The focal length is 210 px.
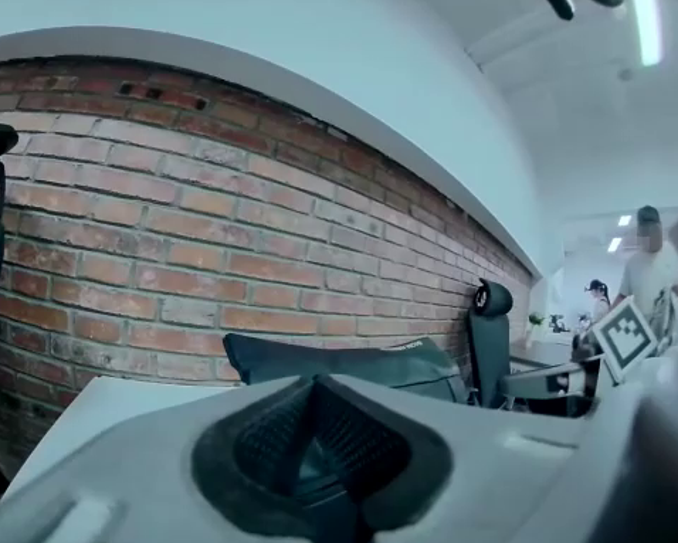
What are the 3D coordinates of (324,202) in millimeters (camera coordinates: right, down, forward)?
(-37, -181, 538)

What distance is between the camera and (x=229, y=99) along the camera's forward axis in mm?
391

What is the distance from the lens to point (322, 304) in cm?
53.5

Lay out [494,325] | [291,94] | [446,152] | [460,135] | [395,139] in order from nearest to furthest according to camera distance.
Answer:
[291,94]
[395,139]
[446,152]
[460,135]
[494,325]

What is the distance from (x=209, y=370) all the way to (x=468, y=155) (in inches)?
43.12

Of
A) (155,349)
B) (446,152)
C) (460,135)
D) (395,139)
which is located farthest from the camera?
(460,135)

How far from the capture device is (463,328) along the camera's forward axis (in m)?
0.973

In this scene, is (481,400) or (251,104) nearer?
(251,104)

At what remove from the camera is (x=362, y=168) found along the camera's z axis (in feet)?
2.003

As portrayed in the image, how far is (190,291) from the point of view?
36.5cm

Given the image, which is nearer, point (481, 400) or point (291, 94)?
point (291, 94)

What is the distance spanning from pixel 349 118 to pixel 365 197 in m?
0.223

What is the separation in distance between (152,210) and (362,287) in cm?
54.2

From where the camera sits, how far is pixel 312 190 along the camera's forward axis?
51.9 cm

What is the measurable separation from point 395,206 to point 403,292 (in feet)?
0.944

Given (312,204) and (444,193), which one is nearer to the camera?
(312,204)

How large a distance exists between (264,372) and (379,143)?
0.632 meters

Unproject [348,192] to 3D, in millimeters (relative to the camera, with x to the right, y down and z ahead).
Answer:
(28, -223, 581)

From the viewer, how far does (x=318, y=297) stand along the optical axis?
52.7cm

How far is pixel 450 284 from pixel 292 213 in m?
0.738

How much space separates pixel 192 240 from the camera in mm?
367

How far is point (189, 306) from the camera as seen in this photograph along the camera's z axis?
14.29 inches

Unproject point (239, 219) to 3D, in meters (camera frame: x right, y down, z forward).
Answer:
(-0.212, -0.114, 0.420)
